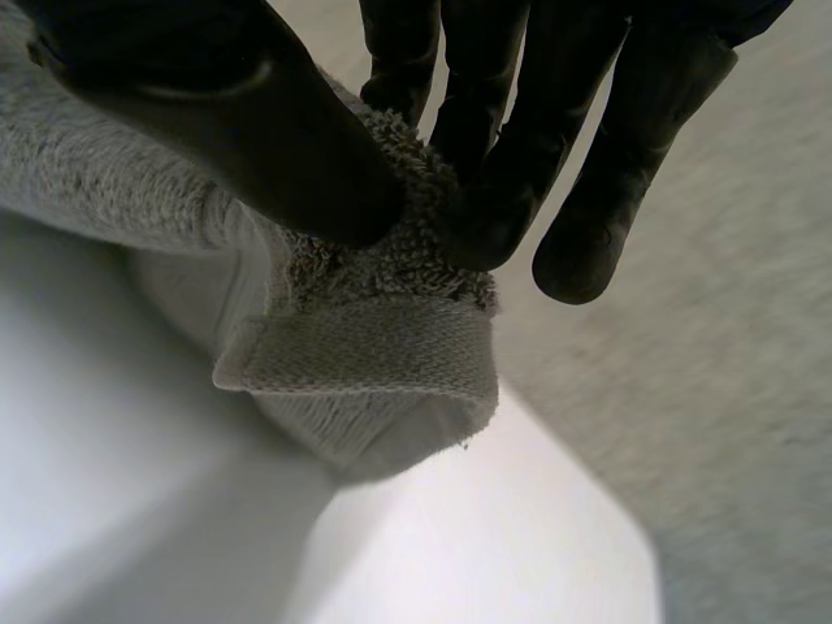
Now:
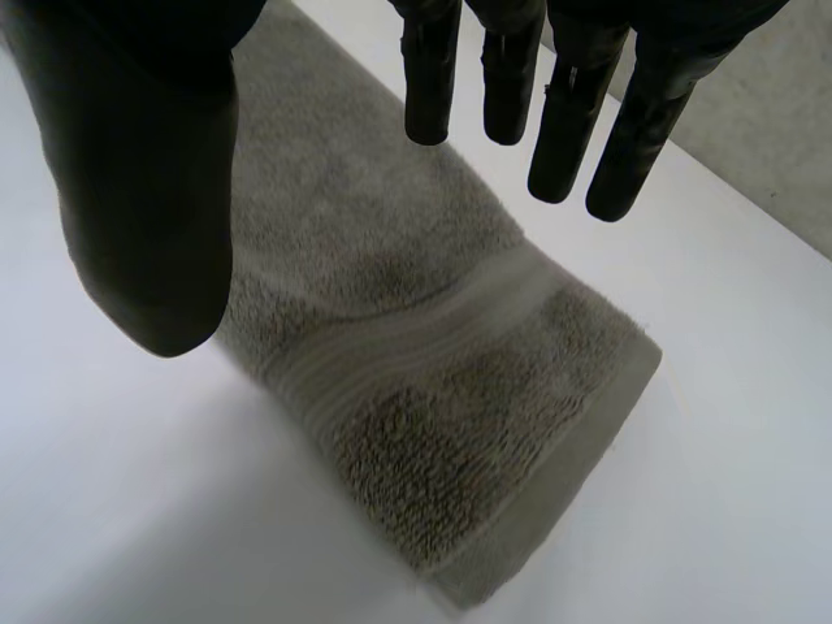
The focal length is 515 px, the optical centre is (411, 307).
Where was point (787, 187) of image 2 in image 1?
[544, 377]
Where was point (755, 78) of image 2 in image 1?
[523, 289]
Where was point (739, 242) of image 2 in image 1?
[502, 422]
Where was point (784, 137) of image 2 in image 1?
[542, 337]
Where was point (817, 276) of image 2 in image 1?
[560, 455]
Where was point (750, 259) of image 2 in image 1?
[509, 439]
